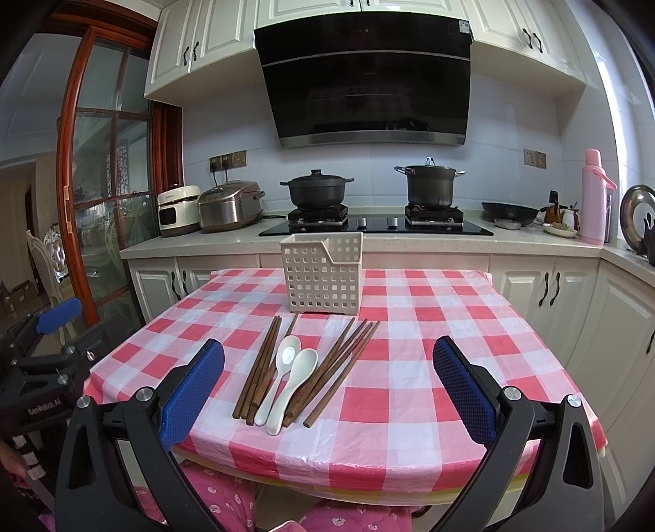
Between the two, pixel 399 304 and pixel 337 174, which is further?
pixel 337 174

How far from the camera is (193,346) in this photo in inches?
15.55

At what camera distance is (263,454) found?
0.21 metres

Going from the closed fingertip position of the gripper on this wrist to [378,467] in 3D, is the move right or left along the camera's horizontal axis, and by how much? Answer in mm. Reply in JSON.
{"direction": "right", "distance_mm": 46}

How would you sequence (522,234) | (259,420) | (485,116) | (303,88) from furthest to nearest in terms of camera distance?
(485,116), (303,88), (522,234), (259,420)

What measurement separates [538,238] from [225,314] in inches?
39.45

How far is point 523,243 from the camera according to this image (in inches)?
24.19

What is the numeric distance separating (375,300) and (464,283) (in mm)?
261

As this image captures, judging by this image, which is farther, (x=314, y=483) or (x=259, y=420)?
(x=259, y=420)

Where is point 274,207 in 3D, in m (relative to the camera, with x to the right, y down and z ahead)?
(-0.302, -0.348, 1.343)

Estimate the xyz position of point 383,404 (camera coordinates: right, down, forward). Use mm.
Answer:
(66, 161, 268)

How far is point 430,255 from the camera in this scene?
2.279ft

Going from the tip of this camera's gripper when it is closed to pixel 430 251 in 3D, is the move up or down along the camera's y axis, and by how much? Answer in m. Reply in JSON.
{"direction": "up", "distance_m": 0.091}

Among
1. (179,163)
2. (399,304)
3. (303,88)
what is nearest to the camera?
(399,304)

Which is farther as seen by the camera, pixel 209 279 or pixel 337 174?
pixel 337 174

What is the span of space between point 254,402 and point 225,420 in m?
0.04

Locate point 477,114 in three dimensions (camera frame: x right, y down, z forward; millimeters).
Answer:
(785, -825, 976)

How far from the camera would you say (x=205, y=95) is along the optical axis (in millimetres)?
1133

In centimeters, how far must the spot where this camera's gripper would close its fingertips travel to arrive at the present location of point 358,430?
17.6

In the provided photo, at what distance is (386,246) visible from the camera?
0.70 meters

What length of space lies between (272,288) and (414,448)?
521 millimetres

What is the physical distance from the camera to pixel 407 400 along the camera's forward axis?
268 millimetres

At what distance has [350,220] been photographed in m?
1.02

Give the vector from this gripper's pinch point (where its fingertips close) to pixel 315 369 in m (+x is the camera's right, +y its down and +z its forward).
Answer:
(-0.019, 0.101, 0.205)

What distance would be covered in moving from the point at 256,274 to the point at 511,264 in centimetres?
81.9

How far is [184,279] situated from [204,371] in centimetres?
96.4

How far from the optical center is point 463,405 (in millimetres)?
77
